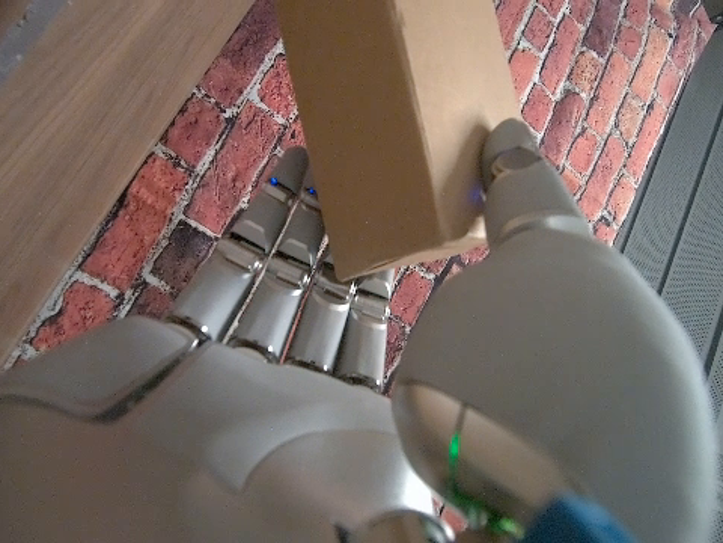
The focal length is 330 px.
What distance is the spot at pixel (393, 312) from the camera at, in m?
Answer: 0.578 meters.
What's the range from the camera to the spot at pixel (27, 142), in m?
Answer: 0.245 meters.
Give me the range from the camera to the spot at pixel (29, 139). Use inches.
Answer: 9.6 inches.
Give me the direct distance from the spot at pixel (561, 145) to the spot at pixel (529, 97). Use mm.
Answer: 112 millimeters.
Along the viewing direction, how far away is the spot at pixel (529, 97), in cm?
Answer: 68.3 centimeters.
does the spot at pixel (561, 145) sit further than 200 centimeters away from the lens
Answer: Nope.
